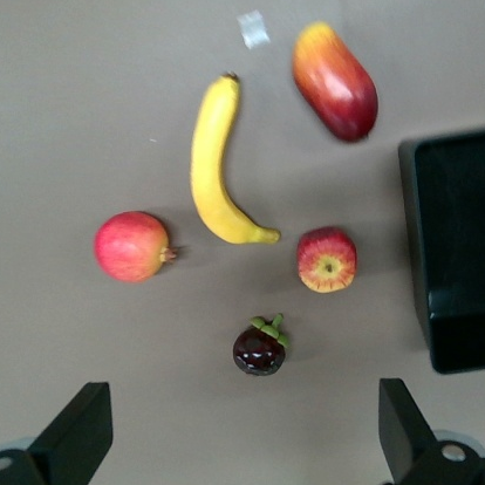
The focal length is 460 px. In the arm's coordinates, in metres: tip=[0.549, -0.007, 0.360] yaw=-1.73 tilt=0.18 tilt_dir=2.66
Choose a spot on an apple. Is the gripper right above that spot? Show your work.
Apple: pixel (326, 250)
Going straight down, the gripper lands at: (285, 190)
Error right in the picture ≈ 0.044 m
Error up in the picture ≈ -0.051 m
Picture right, in the arm's axes = (cos(yaw), sin(yaw)) = (cos(-1.73), sin(-1.73)) = (-0.159, -0.987)
Picture up, in the arm's axes = (-sin(yaw), cos(yaw)) = (0.987, -0.159)
Move = error right × picture right + error up × picture up = 0.044 × (-0.159, -0.987) + (-0.051) × (0.987, -0.159) = (-0.057, -0.035) m
New position = tip + move = (0.549, -0.007) + (-0.057, -0.035) = (0.492, -0.042) m
Length of the move = √((-0.057)² + (-0.035)²) = 0.067 m
Lined up (within 0.02 m)? 0.067 ≥ 0.02, so no
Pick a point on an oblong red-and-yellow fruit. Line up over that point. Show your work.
Oblong red-and-yellow fruit: pixel (332, 79)
Going straight down, the gripper lands at: (285, 190)
Error right in the picture ≈ 0.049 m
Error up in the picture ≈ 0.119 m
Picture right, in the arm's axes = (cos(yaw), sin(yaw)) = (cos(-1.73), sin(-1.73)) = (-0.159, -0.987)
Picture up, in the arm's axes = (-sin(yaw), cos(yaw)) = (0.987, -0.159)
Move = error right × picture right + error up × picture up = 0.049 × (-0.159, -0.987) + 0.119 × (0.987, -0.159) = (0.110, -0.067) m
New position = tip + move = (0.549, -0.007) + (0.110, -0.067) = (0.659, -0.074) m
Length of the move = √(0.110² + (-0.067)²) = 0.129 m
Already lined up (within 0.02 m)? 0.129 ≥ 0.02, so no
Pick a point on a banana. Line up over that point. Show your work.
Banana: pixel (224, 219)
Going straight down, the gripper lands at: (285, 190)
Error right in the picture ≈ -0.066 m
Error up in the picture ≈ -0.024 m
Picture right, in the arm's axes = (cos(yaw), sin(yaw)) = (cos(-1.73), sin(-1.73)) = (-0.159, -0.987)
Picture up, in the arm's axes = (-sin(yaw), cos(yaw)) = (0.987, -0.159)
Move = error right × picture right + error up × picture up = -0.066 × (-0.159, -0.987) + (-0.024) × (0.987, -0.159) = (-0.013, 0.069) m
New position = tip + move = (0.549, -0.007) + (-0.013, 0.069) = (0.536, 0.062) m
Length of the move = √((-0.013)² + 0.069²) = 0.070 m
Already lined up (within 0.02 m)? 0.070 ≥ 0.02, so no
